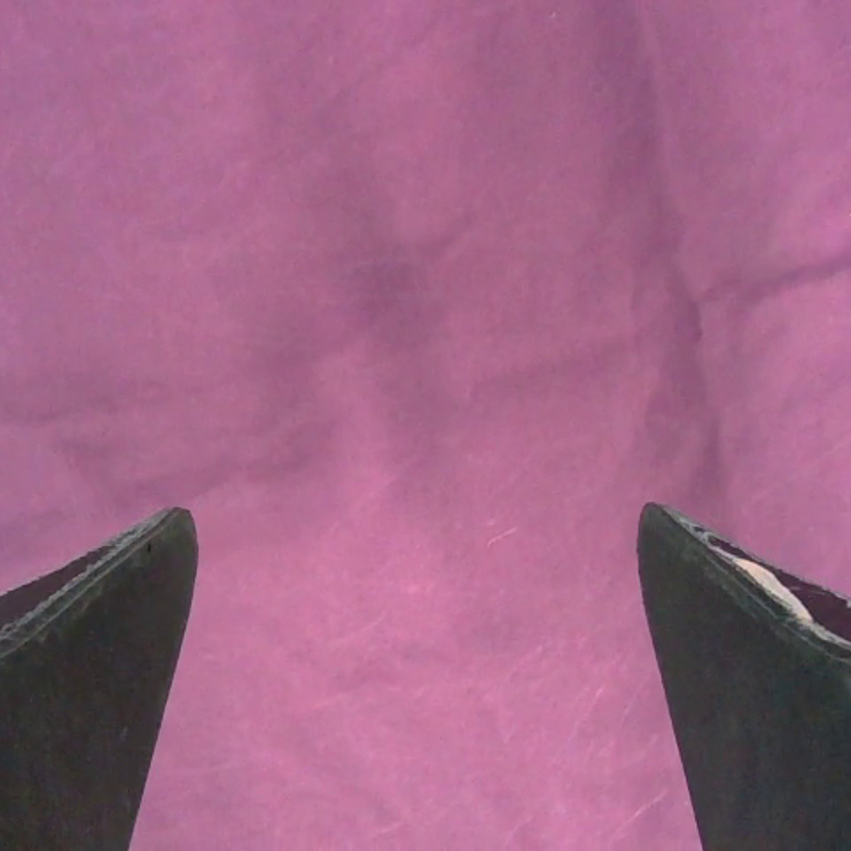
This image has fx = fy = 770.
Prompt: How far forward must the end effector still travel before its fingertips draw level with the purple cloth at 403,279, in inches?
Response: 4.1 in

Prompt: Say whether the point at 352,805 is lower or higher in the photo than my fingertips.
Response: lower

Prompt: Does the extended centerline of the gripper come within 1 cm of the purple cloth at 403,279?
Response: no

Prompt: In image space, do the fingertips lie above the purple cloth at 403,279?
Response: no

